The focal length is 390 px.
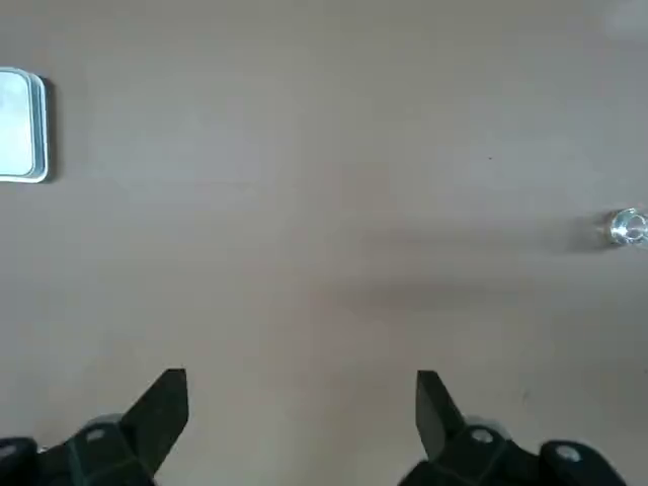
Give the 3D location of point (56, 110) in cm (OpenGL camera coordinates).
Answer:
(-38.9, 19.9, -56.2)

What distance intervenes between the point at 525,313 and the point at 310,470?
1.460 feet

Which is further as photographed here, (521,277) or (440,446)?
(521,277)

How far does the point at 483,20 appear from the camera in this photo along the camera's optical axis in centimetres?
57.8

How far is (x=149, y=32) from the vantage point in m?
0.557

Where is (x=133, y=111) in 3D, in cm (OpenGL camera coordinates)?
(-28.0, 19.9, -56.7)

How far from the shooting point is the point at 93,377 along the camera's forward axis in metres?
0.619

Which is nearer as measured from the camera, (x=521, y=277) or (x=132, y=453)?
(x=132, y=453)

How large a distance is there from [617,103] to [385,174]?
0.377m

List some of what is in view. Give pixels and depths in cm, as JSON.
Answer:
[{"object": "small scale", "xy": [20, 139], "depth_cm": 55.0}]

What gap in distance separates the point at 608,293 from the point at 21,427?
975 millimetres

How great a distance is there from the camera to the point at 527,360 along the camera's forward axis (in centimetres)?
65.1

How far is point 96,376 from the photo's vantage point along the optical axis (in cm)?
61.9

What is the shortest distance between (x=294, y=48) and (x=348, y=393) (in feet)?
1.780

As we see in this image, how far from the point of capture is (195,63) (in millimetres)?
565

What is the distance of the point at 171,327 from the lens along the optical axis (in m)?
0.616

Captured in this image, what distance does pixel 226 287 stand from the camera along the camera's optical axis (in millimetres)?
611

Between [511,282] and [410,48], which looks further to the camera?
[511,282]
